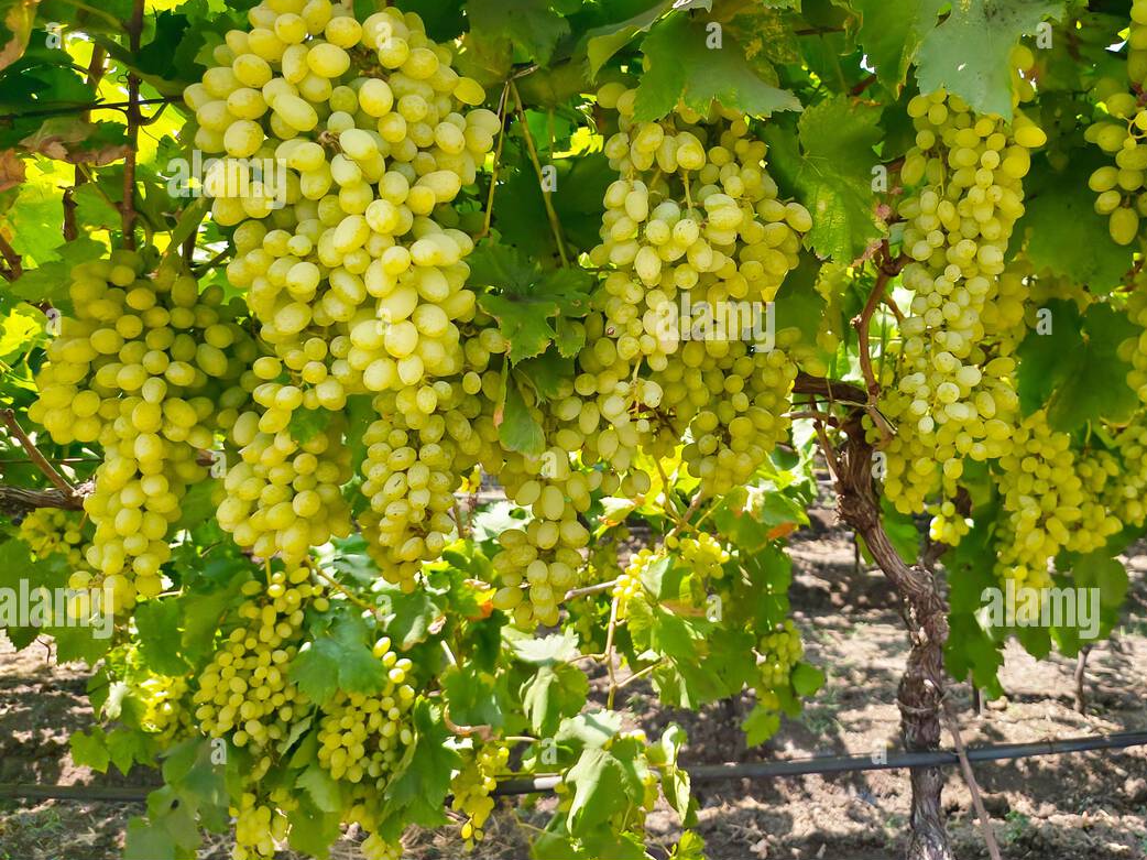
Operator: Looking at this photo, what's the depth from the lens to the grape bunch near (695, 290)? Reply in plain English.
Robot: It's roughly 64 cm from the lens.
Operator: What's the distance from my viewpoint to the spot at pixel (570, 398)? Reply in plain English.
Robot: I'd estimate 65 cm.
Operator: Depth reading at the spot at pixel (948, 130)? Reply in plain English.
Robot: About 65 cm from the camera.
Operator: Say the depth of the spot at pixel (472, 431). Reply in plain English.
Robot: 64 cm from the camera.
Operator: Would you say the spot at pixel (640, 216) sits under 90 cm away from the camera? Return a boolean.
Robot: True
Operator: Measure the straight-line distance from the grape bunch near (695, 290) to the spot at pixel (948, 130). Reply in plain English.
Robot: Approximately 15 cm.
